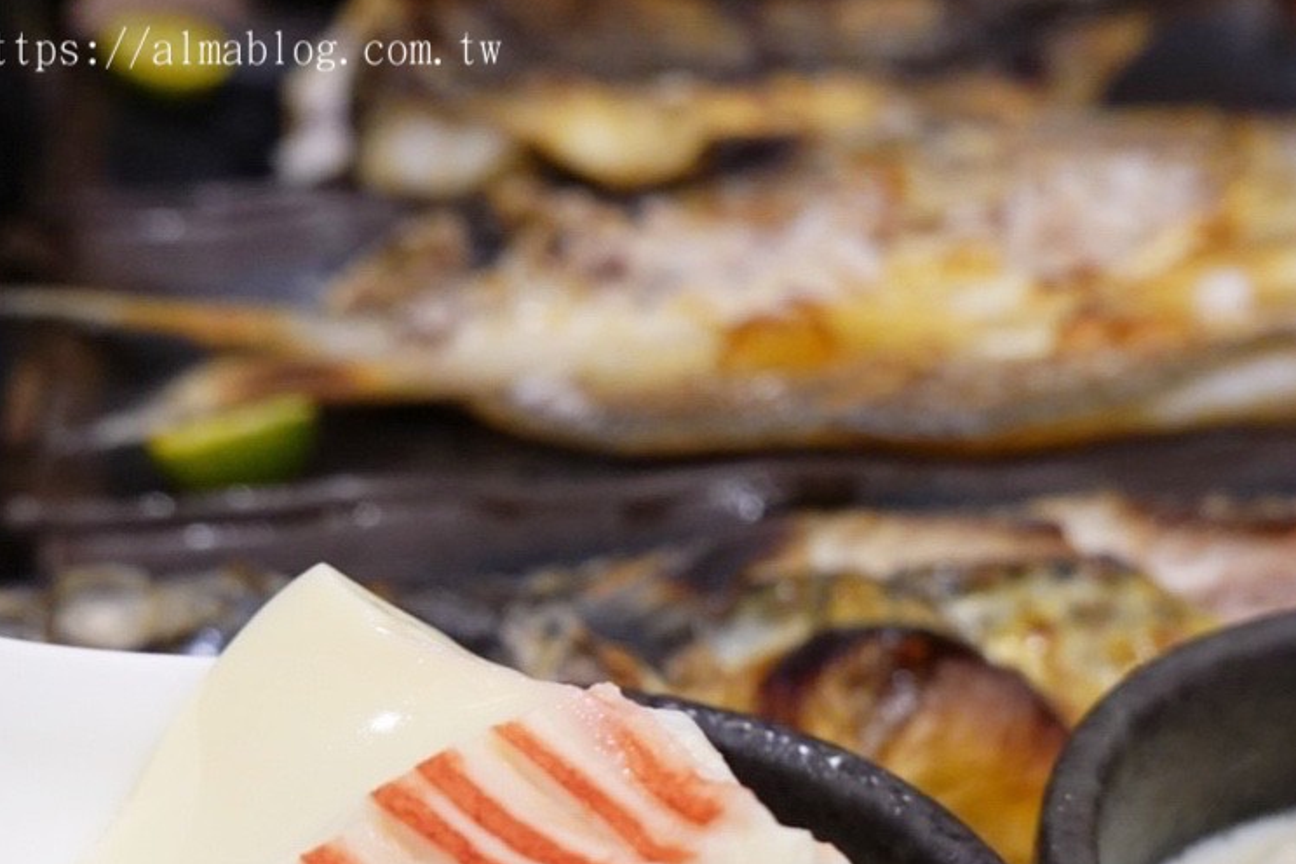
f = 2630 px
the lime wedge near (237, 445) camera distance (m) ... 0.393
